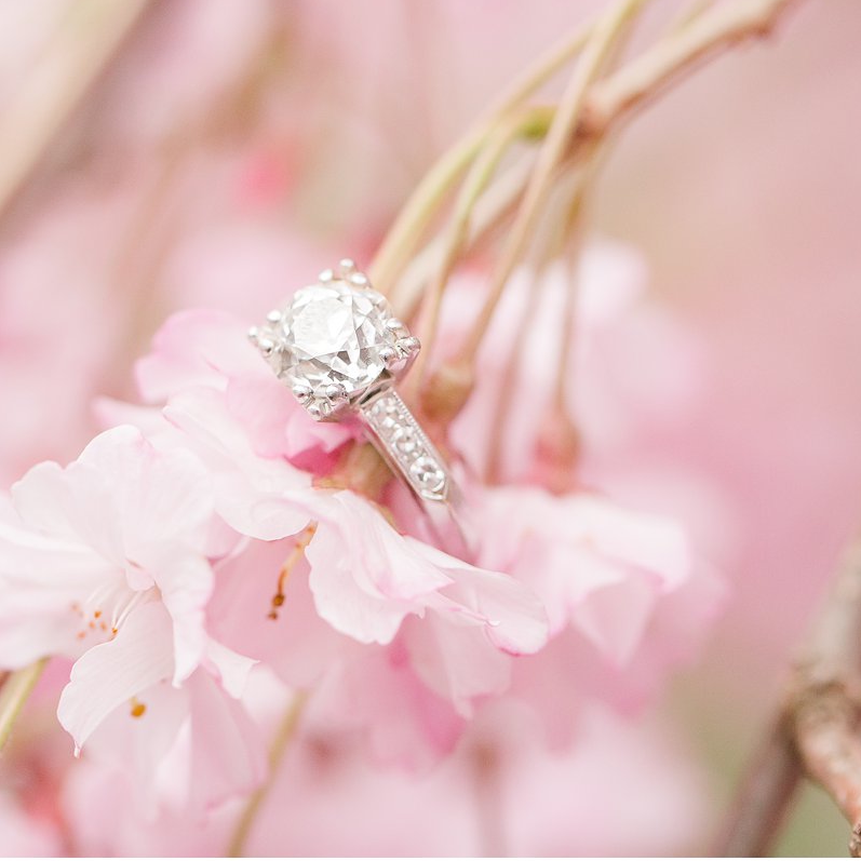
the spot at (609,547) range from camera: 9.8 cm
range to the pink blossom petal located at (117,671): 8.8 cm
estimated depth of the round cut diamond: 8.8 cm
the cluster of blossoms located at (300,586) depth estimate: 9.7 cm
the engagement ring distance to camera: 8.8 cm
depth to the spot at (327,442): 9.1 cm
the pink blossom petal located at (117,671) to the cluster of blossoms located at (300,586) dist: 1.4 cm
